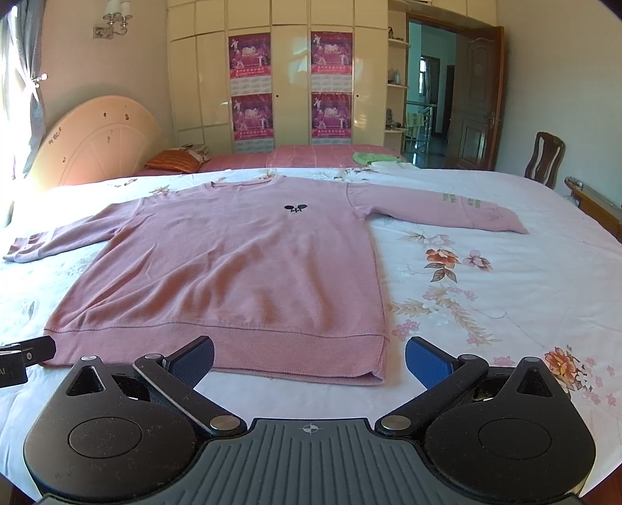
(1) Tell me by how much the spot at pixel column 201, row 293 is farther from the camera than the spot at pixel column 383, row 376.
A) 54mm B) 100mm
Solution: B
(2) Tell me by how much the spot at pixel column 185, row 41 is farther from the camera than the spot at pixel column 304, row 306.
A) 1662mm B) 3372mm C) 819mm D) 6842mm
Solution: A
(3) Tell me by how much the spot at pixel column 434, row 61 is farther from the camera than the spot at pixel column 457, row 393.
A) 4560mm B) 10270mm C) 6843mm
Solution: A
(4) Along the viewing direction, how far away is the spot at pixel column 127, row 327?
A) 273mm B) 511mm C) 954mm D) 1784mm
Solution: A
